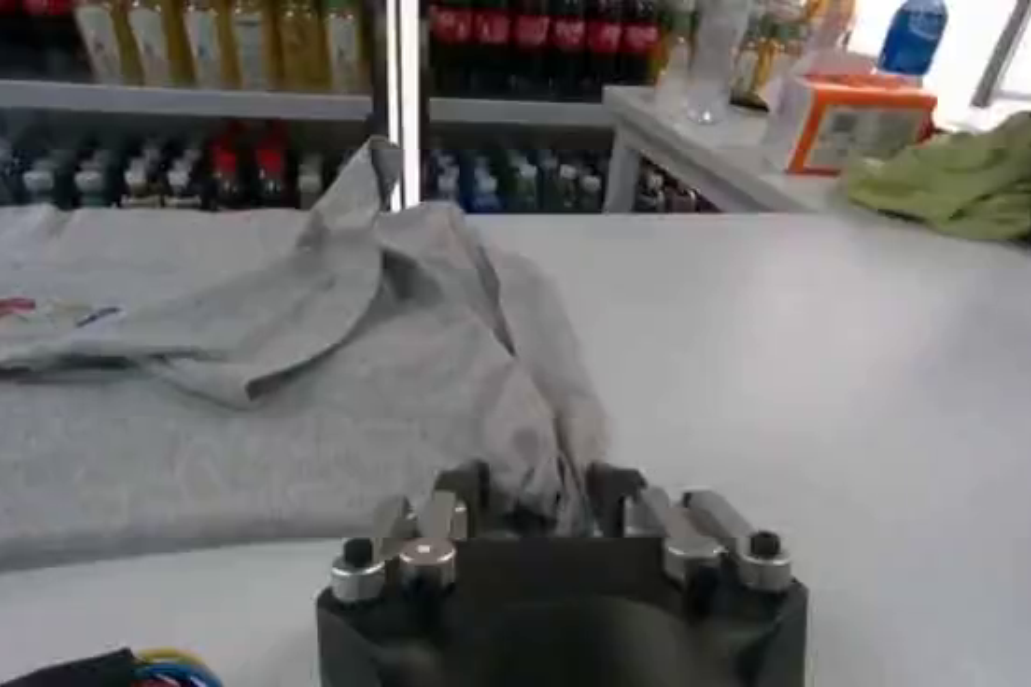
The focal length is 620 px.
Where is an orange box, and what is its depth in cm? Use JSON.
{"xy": [845, 118], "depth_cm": 63.4}
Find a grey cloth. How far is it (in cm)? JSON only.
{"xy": [247, 370], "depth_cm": 25.4}
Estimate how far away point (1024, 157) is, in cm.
53.4
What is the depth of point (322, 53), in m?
1.031
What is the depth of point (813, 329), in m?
0.362
